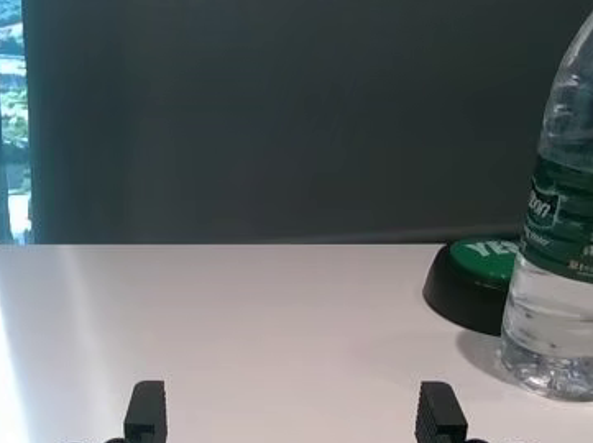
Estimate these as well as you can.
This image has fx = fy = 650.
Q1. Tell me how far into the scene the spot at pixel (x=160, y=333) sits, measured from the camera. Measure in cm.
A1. 35.6

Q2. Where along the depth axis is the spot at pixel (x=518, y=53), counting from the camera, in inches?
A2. 38.1

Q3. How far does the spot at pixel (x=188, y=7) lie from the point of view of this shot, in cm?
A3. 83.5

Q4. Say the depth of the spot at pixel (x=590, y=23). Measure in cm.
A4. 29.1

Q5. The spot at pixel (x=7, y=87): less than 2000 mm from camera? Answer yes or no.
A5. yes

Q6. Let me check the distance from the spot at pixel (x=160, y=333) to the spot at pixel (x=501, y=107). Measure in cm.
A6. 78.5

